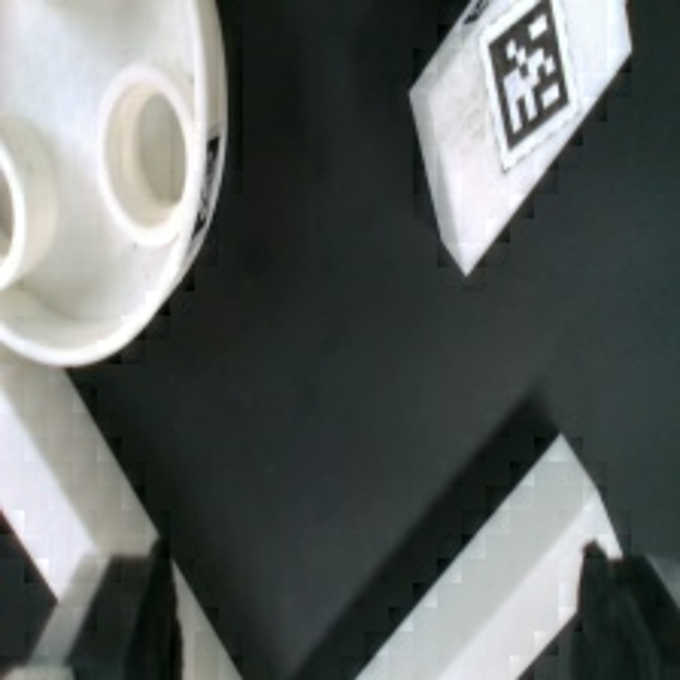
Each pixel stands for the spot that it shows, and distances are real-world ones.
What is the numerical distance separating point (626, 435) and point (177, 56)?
0.661 feet

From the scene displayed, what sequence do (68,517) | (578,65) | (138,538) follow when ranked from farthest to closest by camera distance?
(138,538)
(68,517)
(578,65)

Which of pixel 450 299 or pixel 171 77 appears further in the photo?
pixel 450 299

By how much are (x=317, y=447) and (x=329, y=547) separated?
2.8 cm

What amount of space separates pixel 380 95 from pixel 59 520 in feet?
0.479

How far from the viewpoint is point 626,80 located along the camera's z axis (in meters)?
0.184

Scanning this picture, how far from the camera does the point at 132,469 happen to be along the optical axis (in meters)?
0.202

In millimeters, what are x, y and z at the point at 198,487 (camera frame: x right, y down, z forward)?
(-62, 37, 205)

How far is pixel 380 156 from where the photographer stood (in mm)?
185

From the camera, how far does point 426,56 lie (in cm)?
18.0

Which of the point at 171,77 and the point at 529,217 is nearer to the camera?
the point at 171,77

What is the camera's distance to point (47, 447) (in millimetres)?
172

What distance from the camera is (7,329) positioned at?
161 mm

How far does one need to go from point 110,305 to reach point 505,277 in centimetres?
15.3

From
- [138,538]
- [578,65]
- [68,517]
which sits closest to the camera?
[578,65]

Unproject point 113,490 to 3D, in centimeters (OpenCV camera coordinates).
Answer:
(-9.3, 3.5, 19.4)

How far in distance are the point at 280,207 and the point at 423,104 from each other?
61mm

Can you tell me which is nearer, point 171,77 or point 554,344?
point 171,77

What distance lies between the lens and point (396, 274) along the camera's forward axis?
0.193 meters

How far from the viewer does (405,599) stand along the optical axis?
218 millimetres

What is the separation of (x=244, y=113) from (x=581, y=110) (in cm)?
11.6

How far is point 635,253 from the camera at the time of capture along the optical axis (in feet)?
0.640

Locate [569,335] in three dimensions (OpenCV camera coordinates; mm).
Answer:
(93, 0, 200)
